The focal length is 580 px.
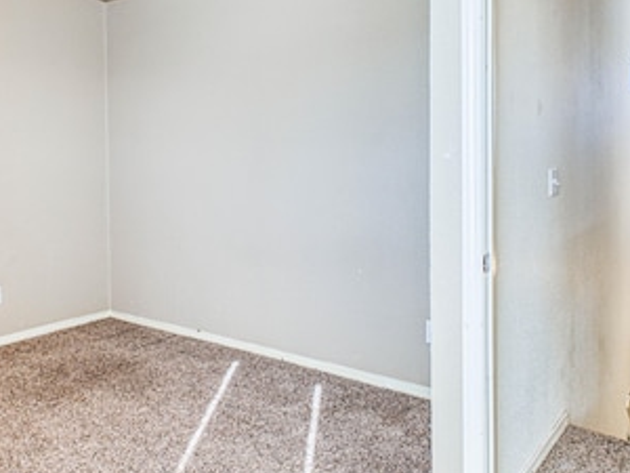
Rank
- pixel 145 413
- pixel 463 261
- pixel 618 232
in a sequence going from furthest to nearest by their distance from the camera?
pixel 618 232 → pixel 145 413 → pixel 463 261

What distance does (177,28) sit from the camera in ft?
12.4

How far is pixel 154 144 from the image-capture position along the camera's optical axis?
4009mm

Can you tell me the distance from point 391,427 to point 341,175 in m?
1.32

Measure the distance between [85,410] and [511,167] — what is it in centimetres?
219

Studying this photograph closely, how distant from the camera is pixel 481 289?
1780mm

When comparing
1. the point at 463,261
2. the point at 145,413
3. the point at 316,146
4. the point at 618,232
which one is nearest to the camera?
the point at 463,261

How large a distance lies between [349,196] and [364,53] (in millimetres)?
785

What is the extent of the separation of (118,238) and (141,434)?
202cm

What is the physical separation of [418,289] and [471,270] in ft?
4.58

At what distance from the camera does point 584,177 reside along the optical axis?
3134 mm

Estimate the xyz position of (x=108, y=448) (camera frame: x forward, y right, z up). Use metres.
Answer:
(2.45, -0.88, -0.88)

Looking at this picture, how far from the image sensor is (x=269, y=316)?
144 inches

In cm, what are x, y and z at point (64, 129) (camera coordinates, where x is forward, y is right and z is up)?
(391, -180, 77)

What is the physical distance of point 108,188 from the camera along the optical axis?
427cm

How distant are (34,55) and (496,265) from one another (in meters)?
3.29

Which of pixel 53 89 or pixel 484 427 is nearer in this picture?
pixel 484 427

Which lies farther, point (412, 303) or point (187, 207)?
point (187, 207)

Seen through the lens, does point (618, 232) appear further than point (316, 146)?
Yes

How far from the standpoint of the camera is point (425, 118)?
3.02 metres

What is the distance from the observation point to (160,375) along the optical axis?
3.27 meters

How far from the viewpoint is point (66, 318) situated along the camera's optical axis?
405 cm

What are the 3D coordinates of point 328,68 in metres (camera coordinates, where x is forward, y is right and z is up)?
(3.27, 0.06, 0.96)
